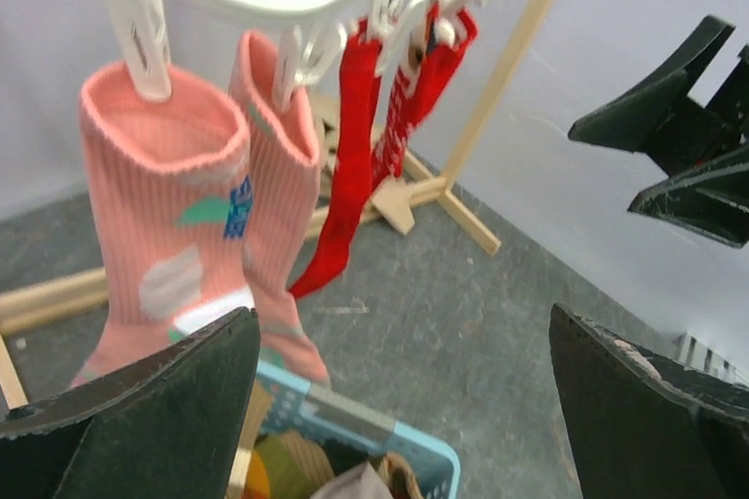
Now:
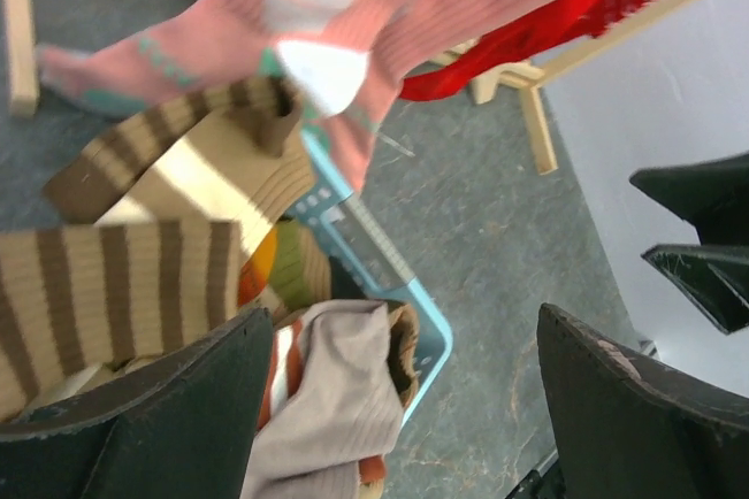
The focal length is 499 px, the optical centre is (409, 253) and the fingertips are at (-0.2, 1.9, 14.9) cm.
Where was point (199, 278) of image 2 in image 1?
out of view
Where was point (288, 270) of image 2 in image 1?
[285, 478]
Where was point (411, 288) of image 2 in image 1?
[398, 432]
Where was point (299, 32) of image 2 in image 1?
[184, 307]
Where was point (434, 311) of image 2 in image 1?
[429, 440]
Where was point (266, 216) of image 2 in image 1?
[242, 448]
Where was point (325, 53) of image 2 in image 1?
[214, 307]
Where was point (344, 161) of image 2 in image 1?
[296, 361]
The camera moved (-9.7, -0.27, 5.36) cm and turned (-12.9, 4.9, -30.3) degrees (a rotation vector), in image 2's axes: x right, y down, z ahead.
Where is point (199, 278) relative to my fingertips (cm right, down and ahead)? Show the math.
In image 1: out of view, so can't triangulate
Depth: about 25.7 cm
Right of the camera = (x - centre x) * depth / focal length = (199 - 409) * 25.7 / 499 = -10.8 cm
Down from the camera = (y - centre y) * depth / focal length = (278 - 253) * 25.7 / 499 = 1.3 cm
From the fingertips = (right, down, depth) - fingertips = (-10.8, 1.3, 25.7) - (-0.2, 1.9, 14.9) = (-10.6, -0.6, 10.8) cm
Between the fingers? no
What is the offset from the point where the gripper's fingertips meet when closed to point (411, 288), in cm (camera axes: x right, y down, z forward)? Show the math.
In image 1: (398, 432)
Lens distortion: small
Corrected for the turn = (398, 432) rotated by (12.9, -4.9, 30.3) degrees = (301, 280)
Disparity in x = 301 - 411 = -110 px
Pixels from centre = 301 - 409 = -108 px
Depth = (focal length * move right - pixels from centre * move ahead) / disparity = (499 * (-9.7) - (-108) * 5.36) / (-110) = (-4840.3 - (-578.88)) / (-110) = -4261.42 / (-110) = 38.7 cm
Right of the camera = (x - centre x) * depth / focal length = (411 - 409) * 38.7 / 499 = 0.2 cm
Down from the camera = (y - centre y) * depth / focal length = (288 - 253) * 38.7 / 499 = 2.7 cm
From the fingertips = (right, down, depth) - fingertips = (0.2, 2.7, 38.7) - (-0.2, 1.9, 14.9) = (0.4, 0.8, 23.8) cm
Between the fingers? no
